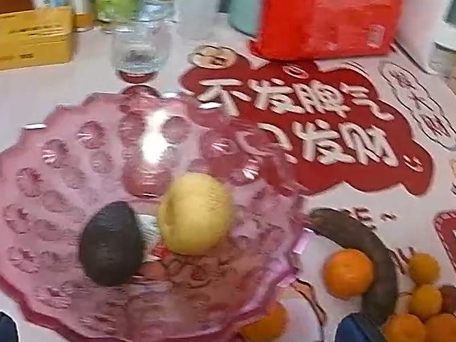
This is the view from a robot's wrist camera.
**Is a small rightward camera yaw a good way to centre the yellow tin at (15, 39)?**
no

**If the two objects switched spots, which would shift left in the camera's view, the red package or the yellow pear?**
the red package

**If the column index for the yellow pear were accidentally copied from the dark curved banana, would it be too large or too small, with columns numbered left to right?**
too large

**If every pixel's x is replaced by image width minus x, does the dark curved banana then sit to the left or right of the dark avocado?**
left

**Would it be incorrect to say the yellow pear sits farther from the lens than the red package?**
yes

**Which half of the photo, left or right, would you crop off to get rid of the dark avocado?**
left

